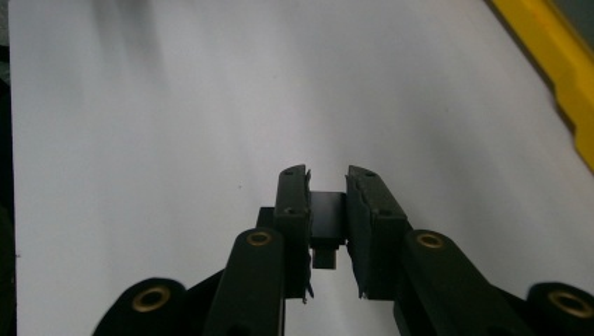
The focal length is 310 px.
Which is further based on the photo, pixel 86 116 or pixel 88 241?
pixel 86 116

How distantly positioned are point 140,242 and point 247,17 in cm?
16.2

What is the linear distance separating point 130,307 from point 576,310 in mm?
78

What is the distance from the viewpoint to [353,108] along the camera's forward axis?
18.3 cm

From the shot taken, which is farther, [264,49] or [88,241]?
[264,49]

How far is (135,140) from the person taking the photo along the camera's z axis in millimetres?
188

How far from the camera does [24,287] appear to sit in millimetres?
164

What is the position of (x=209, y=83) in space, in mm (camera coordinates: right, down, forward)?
(-56, -55, 197)

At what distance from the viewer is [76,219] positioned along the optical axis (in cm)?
17.5

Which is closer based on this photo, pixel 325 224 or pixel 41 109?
pixel 325 224

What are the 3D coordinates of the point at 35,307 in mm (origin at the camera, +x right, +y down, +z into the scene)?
(-138, 74, 161)

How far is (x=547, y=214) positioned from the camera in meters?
0.155

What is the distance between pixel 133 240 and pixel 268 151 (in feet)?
0.293

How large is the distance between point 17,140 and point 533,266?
1.003ft

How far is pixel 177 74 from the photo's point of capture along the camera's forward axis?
0.201 m

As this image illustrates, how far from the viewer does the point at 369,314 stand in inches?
5.80

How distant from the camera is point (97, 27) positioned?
22.0 centimetres

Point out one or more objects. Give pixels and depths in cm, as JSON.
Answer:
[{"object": "small black block", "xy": [327, 213], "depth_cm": 8.9}]
